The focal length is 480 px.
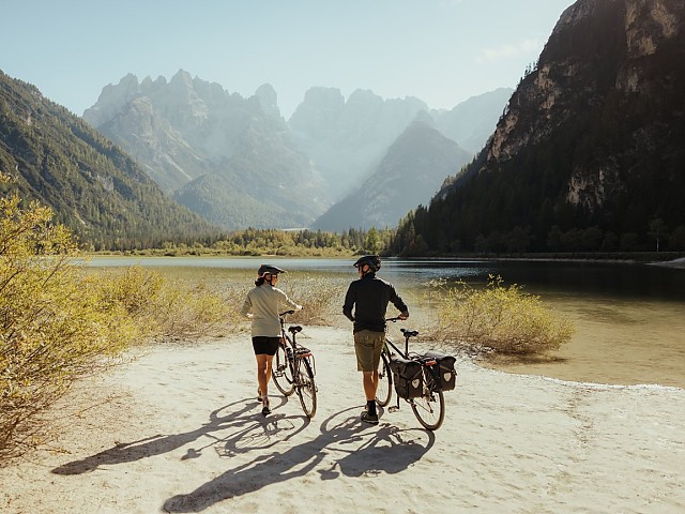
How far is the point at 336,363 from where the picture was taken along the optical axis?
51.8 ft

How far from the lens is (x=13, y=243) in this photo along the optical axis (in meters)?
7.45

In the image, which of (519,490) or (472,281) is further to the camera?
(472,281)

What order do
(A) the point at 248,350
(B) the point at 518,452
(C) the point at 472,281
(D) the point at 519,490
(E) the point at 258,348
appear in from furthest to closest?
(C) the point at 472,281 > (A) the point at 248,350 > (E) the point at 258,348 > (B) the point at 518,452 > (D) the point at 519,490

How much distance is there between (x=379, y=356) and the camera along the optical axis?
935 centimetres

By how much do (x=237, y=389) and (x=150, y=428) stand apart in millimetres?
3335

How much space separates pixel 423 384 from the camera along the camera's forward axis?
8.94m

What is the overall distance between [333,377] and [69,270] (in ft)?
24.2

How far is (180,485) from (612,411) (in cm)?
917

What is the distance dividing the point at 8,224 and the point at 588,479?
9462 millimetres

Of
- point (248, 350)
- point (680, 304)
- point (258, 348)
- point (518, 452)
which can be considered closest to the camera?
point (518, 452)

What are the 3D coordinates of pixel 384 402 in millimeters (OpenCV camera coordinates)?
(946, 3244, 10773)

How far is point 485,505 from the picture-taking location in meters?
6.22

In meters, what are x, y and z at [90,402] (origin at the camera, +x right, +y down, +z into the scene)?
(-5.23, 3.01, 9.99)

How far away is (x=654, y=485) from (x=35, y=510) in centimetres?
816

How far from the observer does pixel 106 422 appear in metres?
9.01

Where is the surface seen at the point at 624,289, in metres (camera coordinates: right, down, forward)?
(29.30, 3.39, 50.03)

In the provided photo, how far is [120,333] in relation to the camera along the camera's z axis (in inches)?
344

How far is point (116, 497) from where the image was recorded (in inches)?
245

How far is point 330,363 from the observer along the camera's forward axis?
15.8 m

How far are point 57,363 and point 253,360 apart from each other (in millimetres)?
8780

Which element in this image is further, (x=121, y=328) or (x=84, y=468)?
(x=121, y=328)
